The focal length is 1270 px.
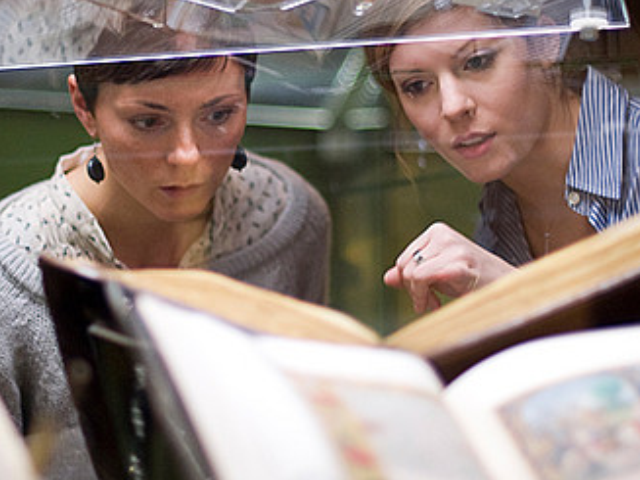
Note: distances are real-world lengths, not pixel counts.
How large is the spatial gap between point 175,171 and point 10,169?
17 centimetres

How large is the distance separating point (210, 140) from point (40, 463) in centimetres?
51

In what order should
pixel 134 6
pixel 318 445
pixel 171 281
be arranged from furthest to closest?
pixel 134 6, pixel 171 281, pixel 318 445

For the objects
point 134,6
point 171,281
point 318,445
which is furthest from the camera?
point 134,6

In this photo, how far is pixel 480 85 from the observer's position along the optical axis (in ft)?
3.84

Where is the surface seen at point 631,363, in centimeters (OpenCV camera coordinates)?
(18, 7, 78)

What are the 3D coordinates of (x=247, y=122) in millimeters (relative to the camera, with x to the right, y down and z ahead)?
(-65, -105, 1138)

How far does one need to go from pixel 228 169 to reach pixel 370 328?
29cm

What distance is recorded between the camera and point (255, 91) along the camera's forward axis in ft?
3.74

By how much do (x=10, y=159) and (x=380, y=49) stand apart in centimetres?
36

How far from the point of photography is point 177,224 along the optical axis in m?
1.12

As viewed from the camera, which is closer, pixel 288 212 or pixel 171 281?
pixel 171 281

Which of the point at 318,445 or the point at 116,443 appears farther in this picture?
the point at 116,443

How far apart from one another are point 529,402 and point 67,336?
0.31 m

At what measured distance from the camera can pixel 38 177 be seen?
1.17 metres

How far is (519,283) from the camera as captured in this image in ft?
2.81

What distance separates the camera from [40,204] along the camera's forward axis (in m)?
1.15

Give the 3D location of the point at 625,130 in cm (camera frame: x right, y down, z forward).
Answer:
(28, -10, 121)

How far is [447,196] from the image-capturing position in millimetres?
1183

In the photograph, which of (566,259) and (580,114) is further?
(580,114)

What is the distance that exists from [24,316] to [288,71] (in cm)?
32

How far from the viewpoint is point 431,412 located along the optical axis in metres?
0.72

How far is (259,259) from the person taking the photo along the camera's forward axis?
3.62 feet
